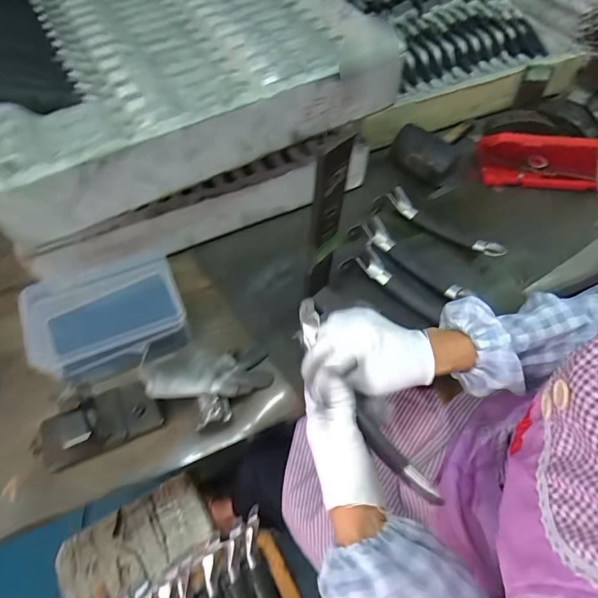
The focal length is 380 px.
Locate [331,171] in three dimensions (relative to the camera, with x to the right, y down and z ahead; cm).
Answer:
(2.8, -11.0, 33.2)

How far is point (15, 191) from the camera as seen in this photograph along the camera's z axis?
1.251 ft

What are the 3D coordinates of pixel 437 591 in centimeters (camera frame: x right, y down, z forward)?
(9.7, 20.5, 26.8)

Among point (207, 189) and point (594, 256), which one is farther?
point (594, 256)

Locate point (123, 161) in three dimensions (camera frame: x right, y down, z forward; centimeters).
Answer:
(-19.1, -15.0, 41.7)

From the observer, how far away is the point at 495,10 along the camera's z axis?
0.92 metres

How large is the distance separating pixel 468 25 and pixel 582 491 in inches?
40.11

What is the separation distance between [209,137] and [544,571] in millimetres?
474

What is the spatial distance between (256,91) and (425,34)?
2.079 feet

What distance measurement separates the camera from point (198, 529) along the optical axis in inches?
29.69

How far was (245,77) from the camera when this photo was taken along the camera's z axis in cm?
51.6

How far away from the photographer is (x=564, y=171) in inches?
28.41

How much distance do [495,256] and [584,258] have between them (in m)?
0.16

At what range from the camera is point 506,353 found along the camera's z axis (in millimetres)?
353

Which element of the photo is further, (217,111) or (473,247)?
(473,247)

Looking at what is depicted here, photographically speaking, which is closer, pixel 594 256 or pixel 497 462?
pixel 497 462

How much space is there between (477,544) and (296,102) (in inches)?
21.08

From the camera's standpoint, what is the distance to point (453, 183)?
0.71 metres

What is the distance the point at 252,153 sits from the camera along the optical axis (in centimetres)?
49.9

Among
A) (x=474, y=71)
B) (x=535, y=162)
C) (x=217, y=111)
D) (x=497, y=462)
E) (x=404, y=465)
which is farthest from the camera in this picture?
(x=474, y=71)

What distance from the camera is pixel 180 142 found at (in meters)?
0.43

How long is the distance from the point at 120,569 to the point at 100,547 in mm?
57

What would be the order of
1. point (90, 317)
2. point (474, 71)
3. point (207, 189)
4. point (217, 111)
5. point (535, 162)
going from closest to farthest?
point (217, 111) < point (90, 317) < point (207, 189) < point (535, 162) < point (474, 71)
